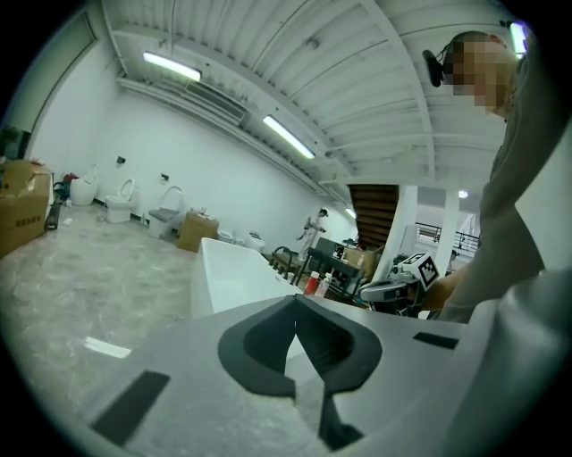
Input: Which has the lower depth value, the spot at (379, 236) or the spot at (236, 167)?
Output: the spot at (236, 167)
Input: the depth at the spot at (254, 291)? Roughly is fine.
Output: 1.4 m
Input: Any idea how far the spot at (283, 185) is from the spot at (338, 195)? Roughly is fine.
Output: 1.7 m
